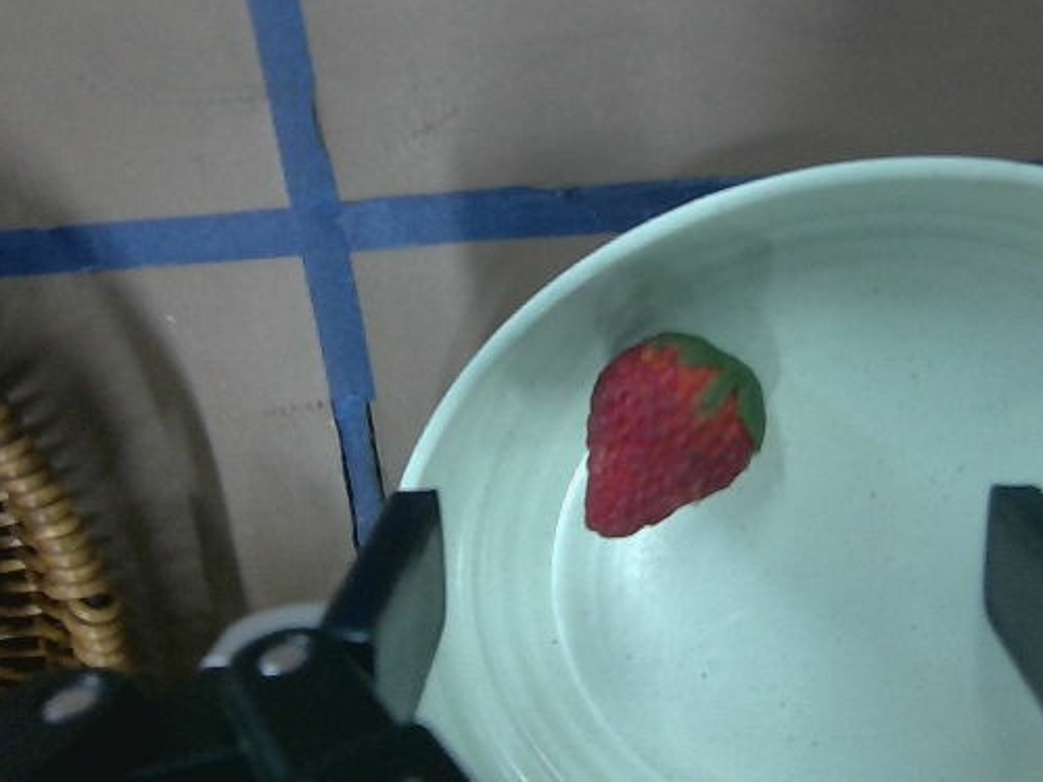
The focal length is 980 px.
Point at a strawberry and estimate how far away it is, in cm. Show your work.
Pixel: (676, 427)
Edges: (673, 511), (678, 333)
Span in the image = sqrt((678 - 673)**2 + (511 - 333)**2) = 178 px
Physical span ~ 3.4 cm
Distance = focal length * physical span / span in the image = 980 * 3.4 / 178 = 18.7 cm
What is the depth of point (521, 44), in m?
0.175
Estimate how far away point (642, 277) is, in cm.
16.9
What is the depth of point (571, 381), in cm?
18.1
